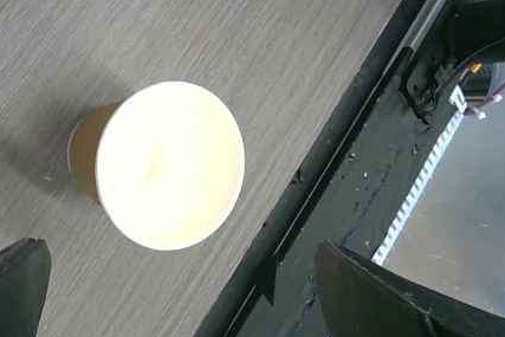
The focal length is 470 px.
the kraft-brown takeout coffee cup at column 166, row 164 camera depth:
32 cm
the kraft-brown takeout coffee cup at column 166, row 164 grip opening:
9 cm
